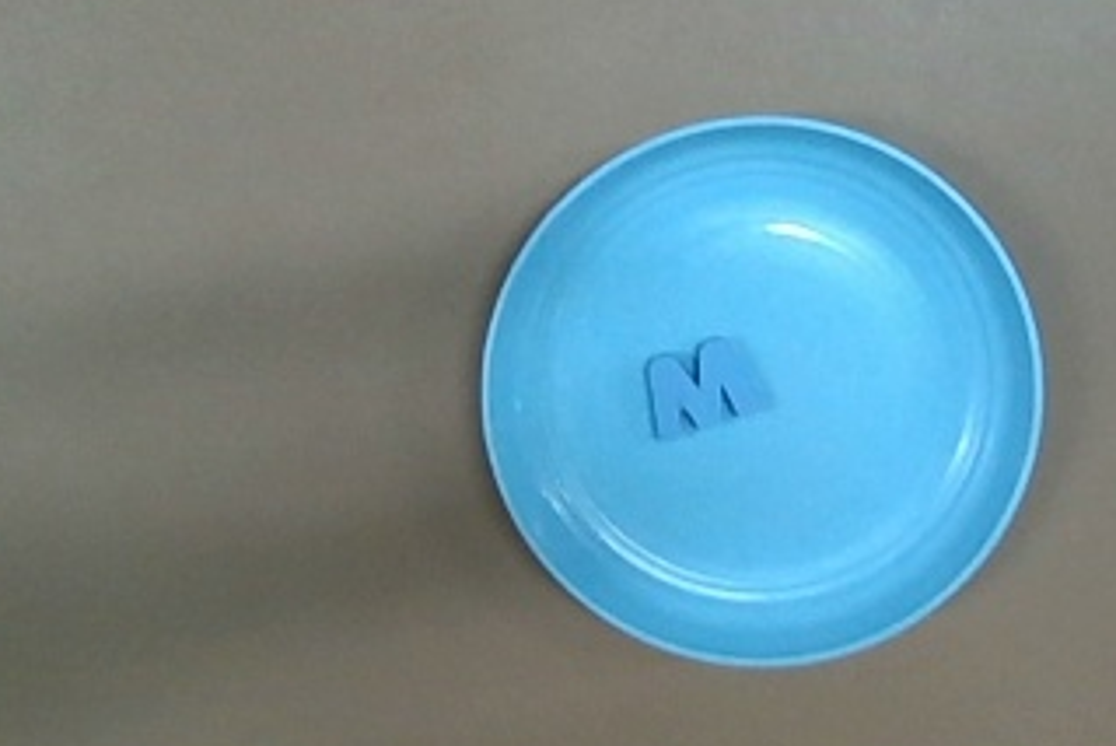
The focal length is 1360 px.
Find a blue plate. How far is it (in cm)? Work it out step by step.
Pixel: (771, 373)
Edge pixels: (484, 392), (1040, 392)
Size in the image = 1040 − 484 = 556 px
Actual size ≈ 19.7 cm
Depth = focal length × actual size ÷ size in the image = 1360 × 19.7 ÷ 556 = 48.2 cm
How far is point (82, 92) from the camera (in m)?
0.481
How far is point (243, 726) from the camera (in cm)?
51.8
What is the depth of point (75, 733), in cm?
51.8
